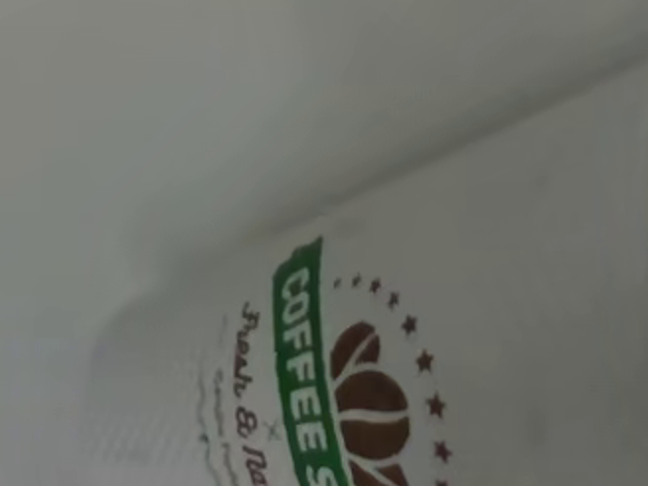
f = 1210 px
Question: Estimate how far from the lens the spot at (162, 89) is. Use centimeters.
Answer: 28.0 cm

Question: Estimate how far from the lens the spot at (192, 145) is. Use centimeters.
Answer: 28.0 cm

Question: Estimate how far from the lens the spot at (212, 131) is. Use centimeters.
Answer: 27.7 cm

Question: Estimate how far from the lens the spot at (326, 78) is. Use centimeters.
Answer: 26.2 cm

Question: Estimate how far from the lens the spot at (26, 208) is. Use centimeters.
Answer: 30.4 cm

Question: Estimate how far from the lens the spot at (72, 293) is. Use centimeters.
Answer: 30.4 cm

